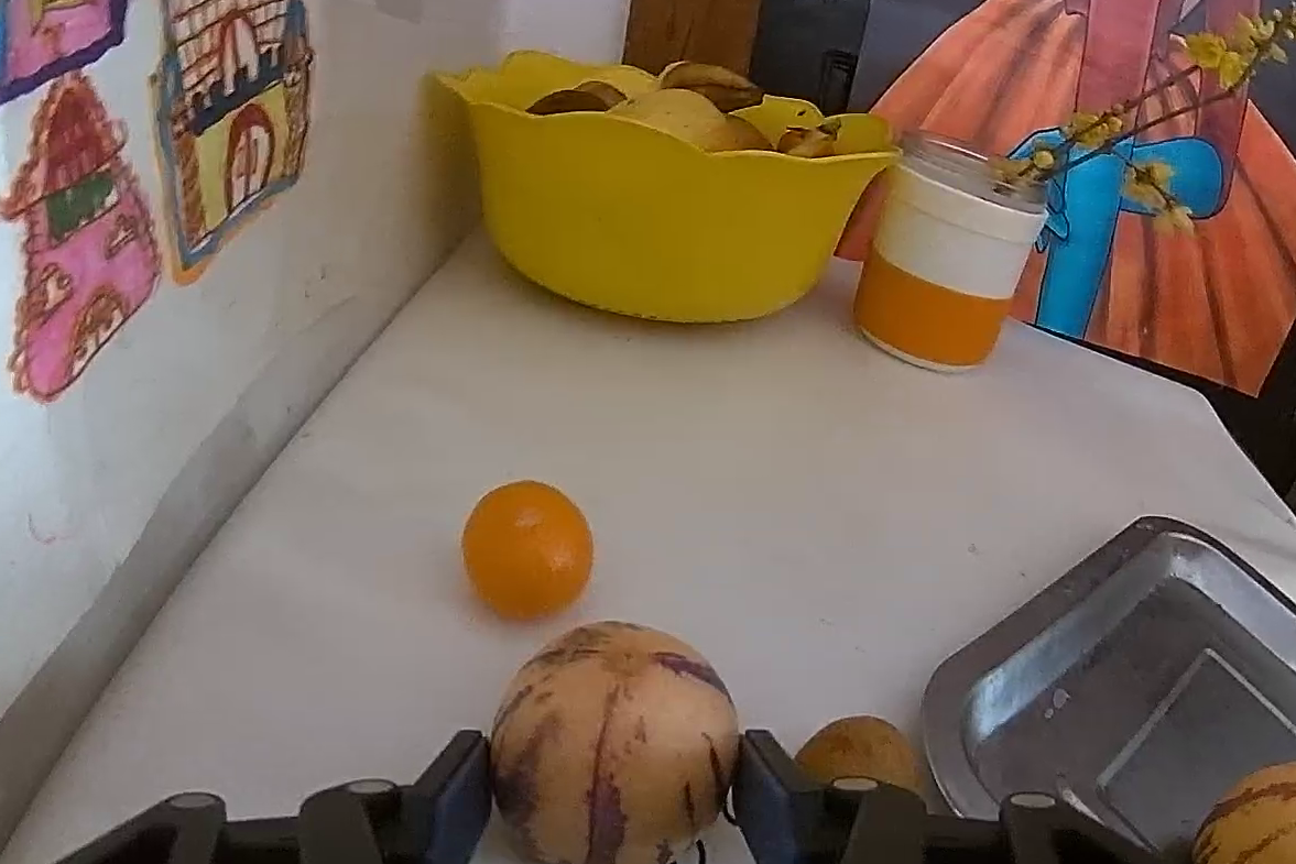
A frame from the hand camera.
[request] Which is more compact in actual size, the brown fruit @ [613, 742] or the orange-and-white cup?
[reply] the brown fruit
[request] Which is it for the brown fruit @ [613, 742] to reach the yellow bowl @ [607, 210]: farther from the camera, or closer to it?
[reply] farther
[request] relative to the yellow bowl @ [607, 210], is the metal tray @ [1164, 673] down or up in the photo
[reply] down
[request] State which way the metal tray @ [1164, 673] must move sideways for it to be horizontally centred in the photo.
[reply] left
